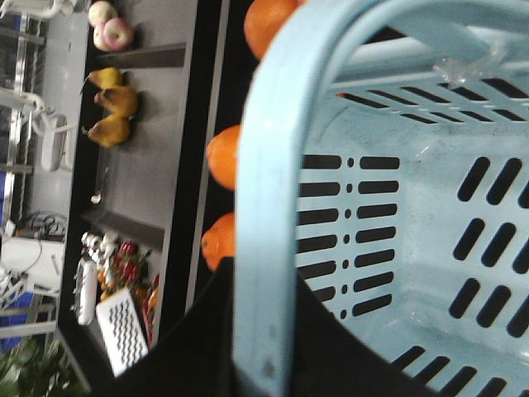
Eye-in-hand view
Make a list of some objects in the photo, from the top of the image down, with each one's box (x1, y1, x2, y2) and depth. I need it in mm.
orange fruit: [244, 0, 299, 60]; 507 mm
red apple: [102, 17, 134, 51]; 1054 mm
red apple: [93, 22, 110, 52]; 1137 mm
yellow pear: [88, 67, 123, 89]; 1120 mm
yellow pear: [94, 86, 139, 117]; 1014 mm
yellow pear: [88, 113, 131, 147]; 1047 mm
orange fruit: [206, 125, 241, 191]; 557 mm
orange fruit: [201, 213, 236, 271]; 551 mm
red apple: [120, 241, 139, 256]; 997 mm
red apple: [121, 260, 140, 284]; 945 mm
orange fruit: [132, 286, 147, 303]; 898 mm

